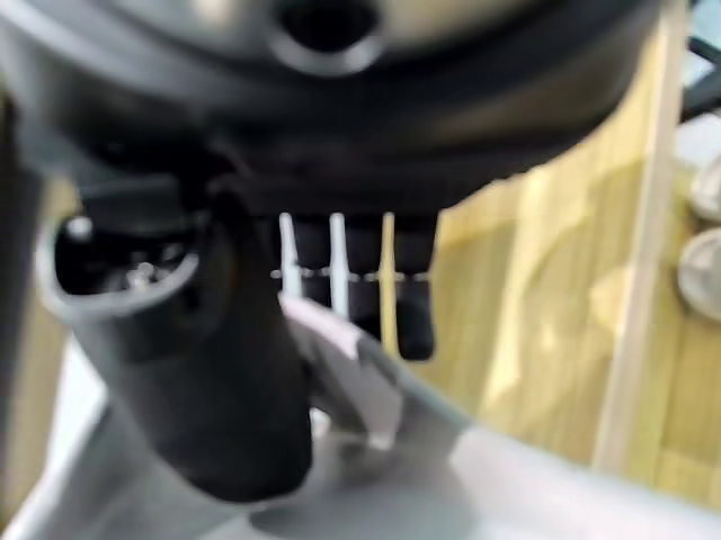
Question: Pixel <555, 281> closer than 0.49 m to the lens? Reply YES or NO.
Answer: YES

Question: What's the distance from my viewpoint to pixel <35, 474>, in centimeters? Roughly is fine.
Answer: 25 cm

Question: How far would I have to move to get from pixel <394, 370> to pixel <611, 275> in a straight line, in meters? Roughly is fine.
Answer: 0.15 m

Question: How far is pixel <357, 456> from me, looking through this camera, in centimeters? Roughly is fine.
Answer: 10 cm

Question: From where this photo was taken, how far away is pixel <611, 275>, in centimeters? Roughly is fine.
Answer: 18 cm

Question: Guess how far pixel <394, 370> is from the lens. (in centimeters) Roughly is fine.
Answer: 9 cm

